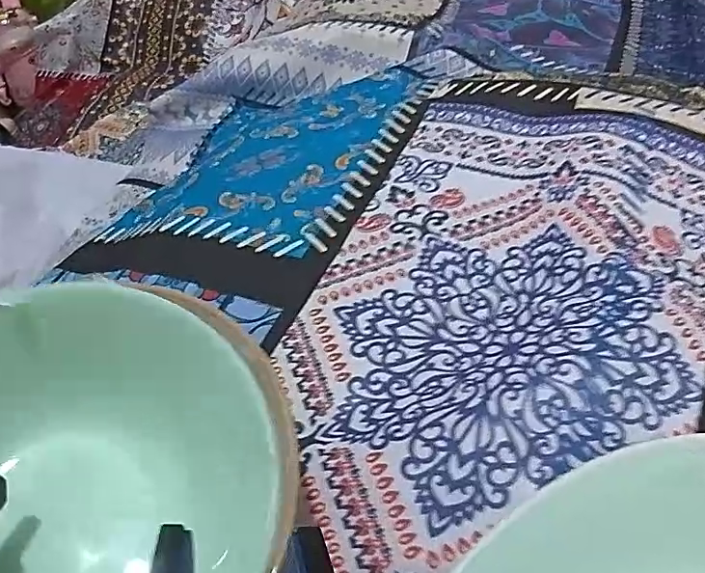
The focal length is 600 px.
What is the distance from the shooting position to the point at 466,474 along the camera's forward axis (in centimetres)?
18.4

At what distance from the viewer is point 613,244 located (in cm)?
24.0

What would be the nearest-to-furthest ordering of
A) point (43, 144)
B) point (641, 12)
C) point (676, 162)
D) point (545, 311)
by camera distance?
point (545, 311) < point (676, 162) < point (641, 12) < point (43, 144)

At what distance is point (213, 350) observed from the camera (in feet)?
0.566

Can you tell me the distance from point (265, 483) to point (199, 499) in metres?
0.026

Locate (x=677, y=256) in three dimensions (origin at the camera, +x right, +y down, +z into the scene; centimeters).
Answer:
(14.2, -1.9, 23.2)

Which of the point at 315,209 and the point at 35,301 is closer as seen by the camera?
the point at 35,301

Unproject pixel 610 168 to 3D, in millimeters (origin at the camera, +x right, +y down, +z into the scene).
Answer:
(128, -62, 273)

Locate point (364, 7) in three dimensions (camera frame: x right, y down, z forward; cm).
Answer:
(2.4, -29.1, 57.5)

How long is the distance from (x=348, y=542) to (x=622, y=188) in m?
0.202

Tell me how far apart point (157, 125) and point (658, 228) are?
18.48 inches

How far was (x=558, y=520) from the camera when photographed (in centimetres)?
14.4

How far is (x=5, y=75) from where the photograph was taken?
2.783 feet

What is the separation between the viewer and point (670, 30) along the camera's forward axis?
1.644 feet

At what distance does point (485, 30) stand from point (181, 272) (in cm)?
40.5

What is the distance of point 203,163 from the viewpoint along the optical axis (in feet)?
1.157

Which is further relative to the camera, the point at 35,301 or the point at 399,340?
the point at 399,340

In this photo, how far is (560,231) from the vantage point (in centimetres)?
25.3

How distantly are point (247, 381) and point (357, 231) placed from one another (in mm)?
131

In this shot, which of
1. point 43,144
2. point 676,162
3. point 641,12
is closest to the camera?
point 676,162

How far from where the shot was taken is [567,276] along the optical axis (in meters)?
0.235

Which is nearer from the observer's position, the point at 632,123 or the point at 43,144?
the point at 632,123

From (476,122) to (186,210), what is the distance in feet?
0.552
